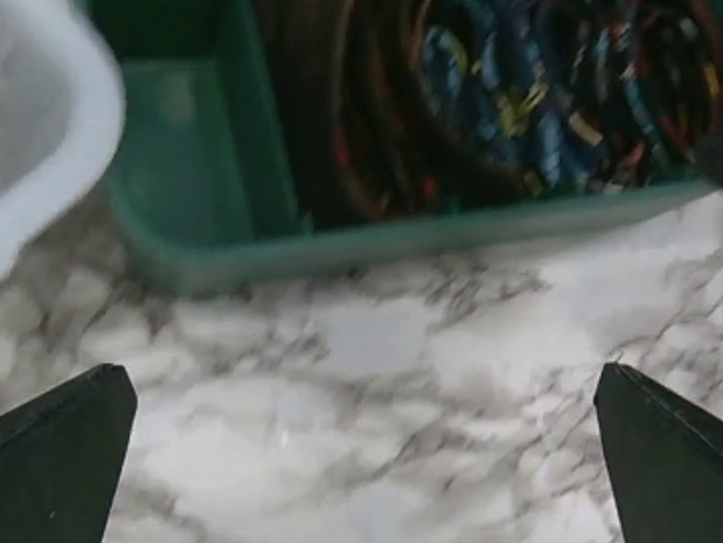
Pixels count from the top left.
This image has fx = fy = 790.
depth from camera for pixel [610, 82]
13.9 inches
is pixel [520, 428] closer than 26 inches to the camera
Return a boolean.
True
Pixel [112, 160] is less than 7 inches from camera, true? Return a boolean.
False
Report the depth value at pixel [652, 310].
16.2 inches
